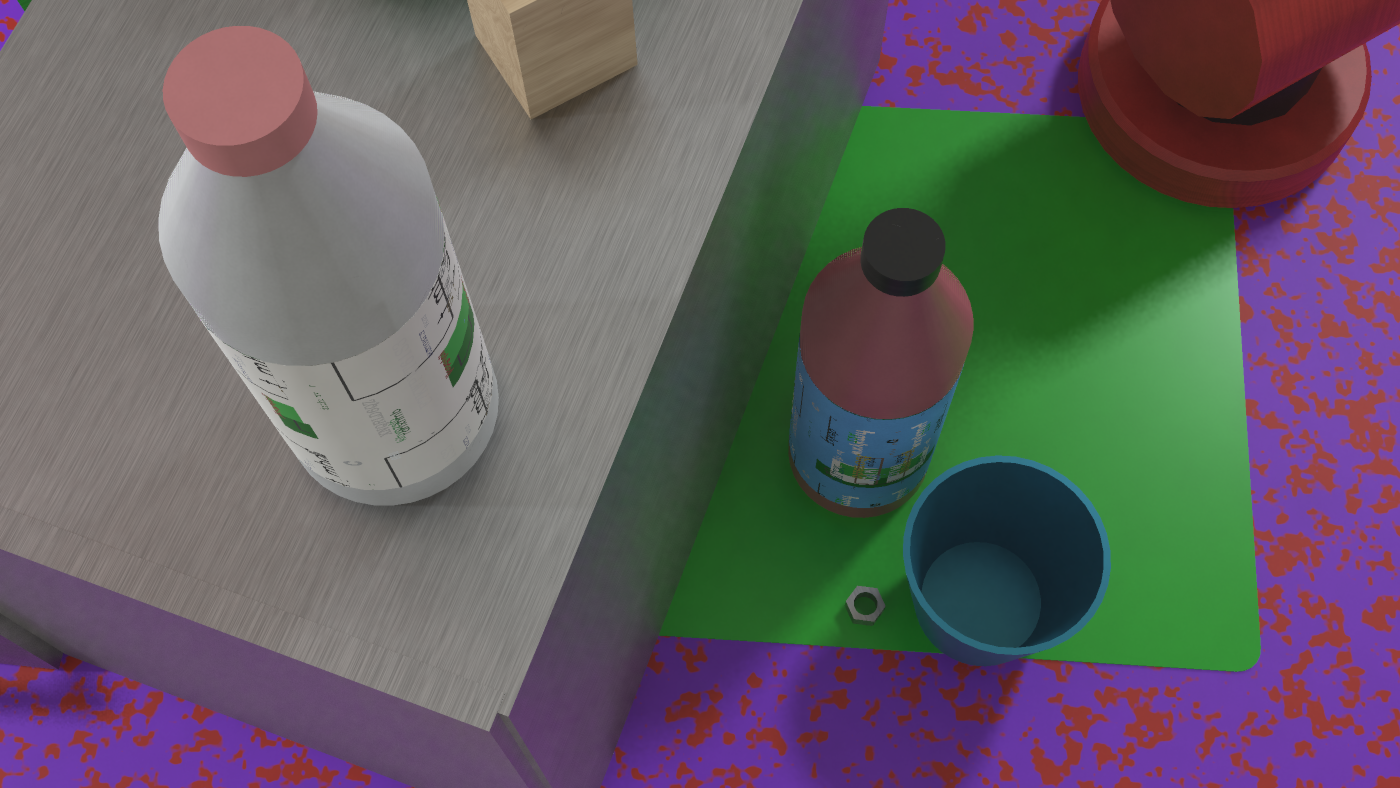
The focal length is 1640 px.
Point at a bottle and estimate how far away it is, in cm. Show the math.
Pixel: (877, 367)
Edge pixels: (798, 352), (960, 372)
Apparent size = √((960 − 798)² + (372 − 352)²) = 163 px
Real size ≈ 6.5 cm
Depth = focal length × real size ÷ apparent size = 1640 × 6.5 ÷ 163 = 65.4 cm
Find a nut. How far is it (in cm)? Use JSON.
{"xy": [872, 596], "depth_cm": 76.6}
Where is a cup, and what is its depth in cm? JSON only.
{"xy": [1004, 560], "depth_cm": 77.3}
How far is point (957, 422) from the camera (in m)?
0.804
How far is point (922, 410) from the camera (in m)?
0.667
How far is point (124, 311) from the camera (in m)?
0.534
